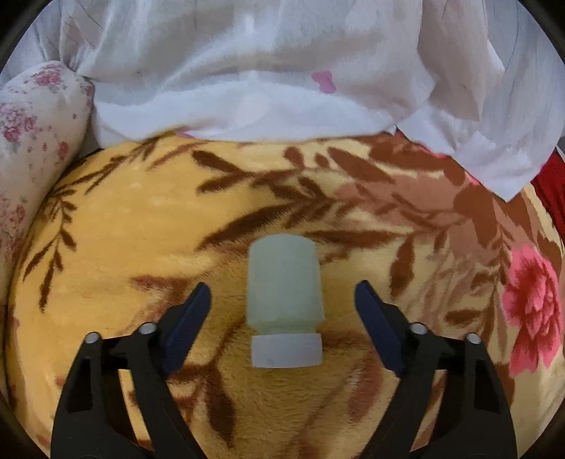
<question>In terms of depth, which comes first from the camera: pixel column 177, row 156 or pixel column 154, row 316? Answer in JSON.</question>
<answer>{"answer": "pixel column 154, row 316"}</answer>
<question>Can you see the small pale-green bottle? Answer in JSON.</question>
<answer>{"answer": true}</answer>
<question>Estimate the distance from the camera to the yellow blanket at pixel column 123, row 230. (Unit: cm) Answer in JSON.</question>
<answer>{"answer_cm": 16.5}</answer>
<question>Can you tell how far pixel column 315, row 117 is from the camera (cm)? Answer in JSON.</question>
<answer>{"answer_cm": 23.5}</answer>
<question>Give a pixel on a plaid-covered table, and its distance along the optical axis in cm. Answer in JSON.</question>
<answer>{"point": null, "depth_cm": null}</answer>
